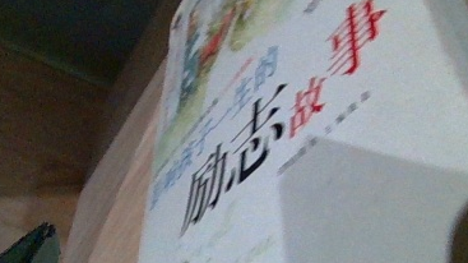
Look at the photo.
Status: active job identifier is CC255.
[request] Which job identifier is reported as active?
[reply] The active job identifier is CC255.
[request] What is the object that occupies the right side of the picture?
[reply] A white book
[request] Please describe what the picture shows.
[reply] The picture shows a close, tilted view of a white book cover with Chinese characters in black, red and blue, beside a brown surface.
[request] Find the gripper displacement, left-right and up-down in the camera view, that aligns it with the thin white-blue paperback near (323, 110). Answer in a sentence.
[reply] Along its own axes, the gripper should go toward the thin white-blue paperback near (323, 110) by 13mm to the right and 20mm up.
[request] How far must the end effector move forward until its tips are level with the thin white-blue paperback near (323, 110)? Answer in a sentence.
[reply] Along where the gripper points, the separation between its tips and the thin white-blue paperback near (323, 110) is 18mm.
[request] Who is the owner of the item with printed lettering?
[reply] The photo does not reveal who owns it.
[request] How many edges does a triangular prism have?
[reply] A triangular prism has nine edges.
